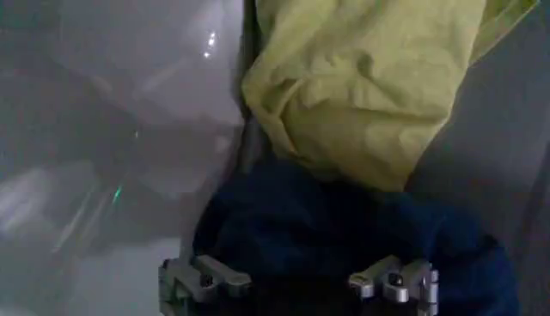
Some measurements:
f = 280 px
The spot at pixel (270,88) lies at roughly 6.7 inches from the camera.
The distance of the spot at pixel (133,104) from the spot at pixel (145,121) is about 0.4 inches.
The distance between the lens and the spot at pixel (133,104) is 5.9 inches.
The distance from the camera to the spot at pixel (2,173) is 5.0 inches.
